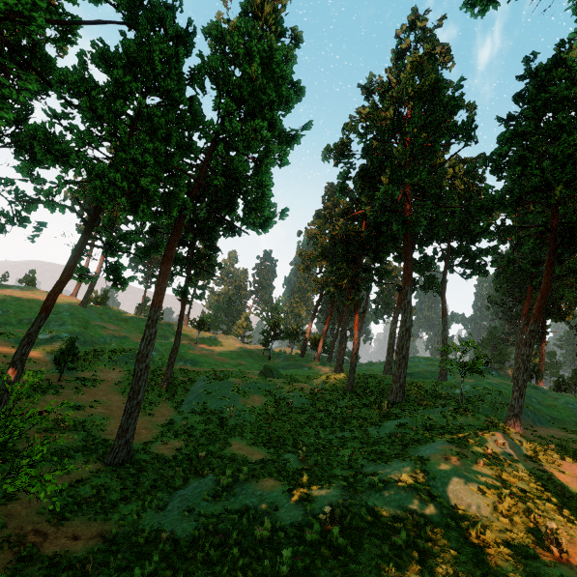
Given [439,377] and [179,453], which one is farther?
[439,377]

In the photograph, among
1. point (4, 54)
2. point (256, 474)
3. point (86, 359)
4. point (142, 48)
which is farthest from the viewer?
point (86, 359)

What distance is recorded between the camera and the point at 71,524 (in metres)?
10.3

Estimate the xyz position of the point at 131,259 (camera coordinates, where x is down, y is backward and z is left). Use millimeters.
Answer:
(-5983, -64337, 32964)

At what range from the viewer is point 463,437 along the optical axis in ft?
48.8

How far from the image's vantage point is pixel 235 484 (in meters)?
11.9

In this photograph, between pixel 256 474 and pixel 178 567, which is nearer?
pixel 178 567

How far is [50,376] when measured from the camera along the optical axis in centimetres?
2429

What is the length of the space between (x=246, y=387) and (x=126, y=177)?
18.8 metres

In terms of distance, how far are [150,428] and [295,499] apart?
1299 centimetres

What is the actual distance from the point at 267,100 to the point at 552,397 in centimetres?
4349

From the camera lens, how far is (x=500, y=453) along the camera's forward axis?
1384cm

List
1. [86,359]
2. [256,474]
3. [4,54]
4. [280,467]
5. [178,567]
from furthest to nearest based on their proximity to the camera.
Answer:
[86,359], [4,54], [280,467], [256,474], [178,567]

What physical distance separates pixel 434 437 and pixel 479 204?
784 inches

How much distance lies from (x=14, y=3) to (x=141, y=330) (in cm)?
4403

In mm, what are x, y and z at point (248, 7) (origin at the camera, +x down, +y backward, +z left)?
(-17173, -19146, 2455)

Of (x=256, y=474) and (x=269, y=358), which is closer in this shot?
(x=256, y=474)

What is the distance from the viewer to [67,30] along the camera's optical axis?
16.9 metres

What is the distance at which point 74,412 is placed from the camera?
63.6ft

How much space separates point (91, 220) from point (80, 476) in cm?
1220

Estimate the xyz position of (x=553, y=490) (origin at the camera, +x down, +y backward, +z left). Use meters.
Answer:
(7.57, -11.66, -9.88)

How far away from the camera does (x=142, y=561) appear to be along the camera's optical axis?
8.72 m

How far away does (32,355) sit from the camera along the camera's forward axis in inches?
1072
